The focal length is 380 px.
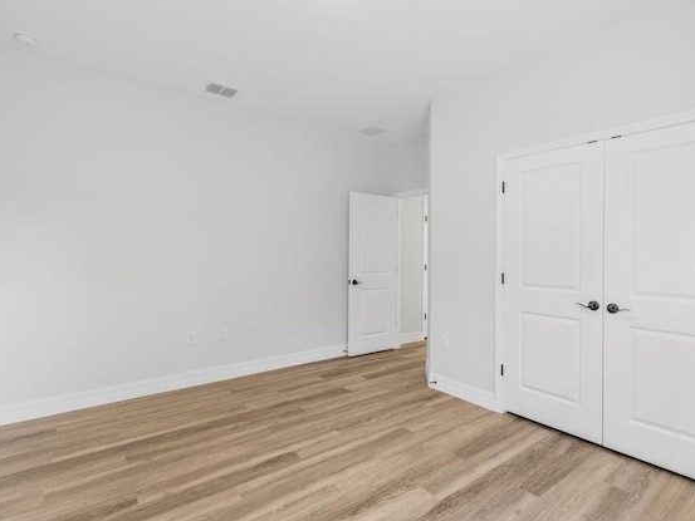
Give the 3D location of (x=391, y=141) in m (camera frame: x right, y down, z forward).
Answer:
(0.61, -1.65, 5.24)

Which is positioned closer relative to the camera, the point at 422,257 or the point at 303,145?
the point at 303,145

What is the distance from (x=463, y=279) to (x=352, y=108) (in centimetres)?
218

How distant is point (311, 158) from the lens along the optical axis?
468 cm

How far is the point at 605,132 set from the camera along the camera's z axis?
2.52 m

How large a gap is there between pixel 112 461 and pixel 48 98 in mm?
2855

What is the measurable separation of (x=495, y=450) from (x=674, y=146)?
2201mm

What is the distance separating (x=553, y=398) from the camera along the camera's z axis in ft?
9.23

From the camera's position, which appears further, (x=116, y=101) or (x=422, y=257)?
(x=422, y=257)

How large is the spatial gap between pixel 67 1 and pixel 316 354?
3867 millimetres

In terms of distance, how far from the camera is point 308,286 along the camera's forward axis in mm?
4694

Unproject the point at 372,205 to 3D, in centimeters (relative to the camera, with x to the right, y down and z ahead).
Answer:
(34, -73, 503)

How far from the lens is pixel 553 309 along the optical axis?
282cm

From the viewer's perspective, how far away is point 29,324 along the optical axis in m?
3.10

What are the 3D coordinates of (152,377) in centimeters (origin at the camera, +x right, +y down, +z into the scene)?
(-182, 110, 363)

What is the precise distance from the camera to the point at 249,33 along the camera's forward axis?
2775mm

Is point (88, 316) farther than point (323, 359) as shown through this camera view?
No

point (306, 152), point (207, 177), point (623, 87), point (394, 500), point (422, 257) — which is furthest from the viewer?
point (422, 257)

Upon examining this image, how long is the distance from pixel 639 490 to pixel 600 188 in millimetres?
1831

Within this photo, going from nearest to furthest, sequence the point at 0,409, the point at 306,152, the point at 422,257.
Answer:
1. the point at 0,409
2. the point at 306,152
3. the point at 422,257

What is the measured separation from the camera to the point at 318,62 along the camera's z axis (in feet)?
10.3

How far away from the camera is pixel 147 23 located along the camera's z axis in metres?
2.69

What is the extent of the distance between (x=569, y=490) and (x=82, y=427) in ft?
11.0
